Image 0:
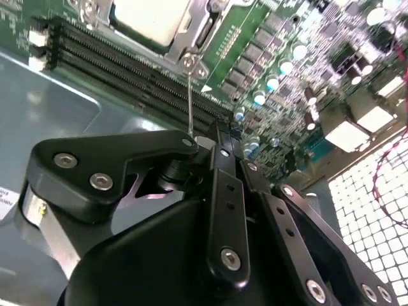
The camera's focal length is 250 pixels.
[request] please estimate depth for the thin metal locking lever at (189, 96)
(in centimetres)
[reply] Around 19.0 centimetres.
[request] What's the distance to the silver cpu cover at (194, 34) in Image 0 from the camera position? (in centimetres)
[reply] The depth is 15.9 centimetres.
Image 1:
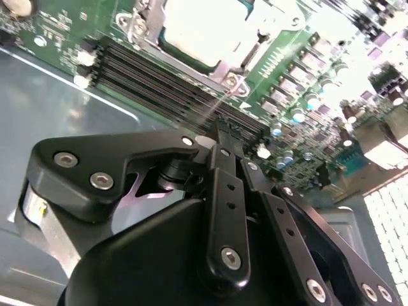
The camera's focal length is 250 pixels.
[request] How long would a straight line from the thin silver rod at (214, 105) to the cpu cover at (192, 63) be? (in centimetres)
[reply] That's roughly 3.7 centimetres.
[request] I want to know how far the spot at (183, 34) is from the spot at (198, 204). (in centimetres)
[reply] About 11.7 centimetres apart.
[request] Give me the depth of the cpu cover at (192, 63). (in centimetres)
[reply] Somewhere near 17.3 centimetres.
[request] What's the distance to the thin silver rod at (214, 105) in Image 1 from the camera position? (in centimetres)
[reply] I'd estimate 19.7 centimetres.
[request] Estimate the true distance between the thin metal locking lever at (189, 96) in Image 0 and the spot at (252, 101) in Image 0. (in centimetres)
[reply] 4.8 centimetres or so.
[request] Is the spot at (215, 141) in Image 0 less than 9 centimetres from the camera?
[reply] No
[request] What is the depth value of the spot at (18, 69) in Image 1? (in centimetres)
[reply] 18.3 centimetres, roughly.
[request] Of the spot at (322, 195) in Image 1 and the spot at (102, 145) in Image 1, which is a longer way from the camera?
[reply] My answer is the spot at (322, 195) in Image 1.
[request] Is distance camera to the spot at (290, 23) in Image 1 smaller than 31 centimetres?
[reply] Yes
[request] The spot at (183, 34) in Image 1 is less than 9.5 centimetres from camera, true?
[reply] No
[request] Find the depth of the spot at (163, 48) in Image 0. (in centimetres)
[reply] It's about 16.8 centimetres away.
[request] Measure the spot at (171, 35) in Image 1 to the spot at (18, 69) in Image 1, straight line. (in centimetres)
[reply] Around 11.8 centimetres.
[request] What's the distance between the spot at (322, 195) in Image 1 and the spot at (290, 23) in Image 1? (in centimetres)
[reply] The distance is about 14.6 centimetres.
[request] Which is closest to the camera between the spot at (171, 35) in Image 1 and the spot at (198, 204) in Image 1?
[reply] the spot at (198, 204) in Image 1
